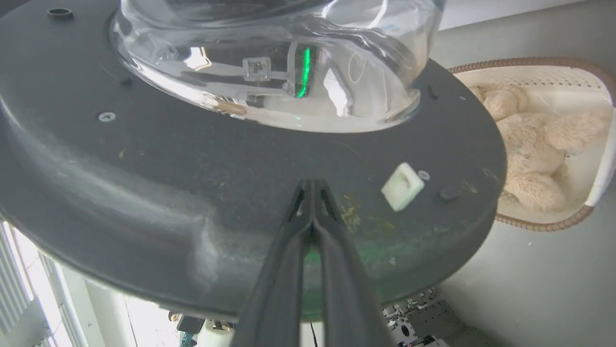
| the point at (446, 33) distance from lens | 21.9 inches |
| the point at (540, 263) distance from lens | 17.1 inches |
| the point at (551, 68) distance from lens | 12.1 inches |
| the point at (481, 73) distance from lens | 15.4 inches |
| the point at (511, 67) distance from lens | 13.5 inches |
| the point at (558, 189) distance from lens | 13.7 inches |
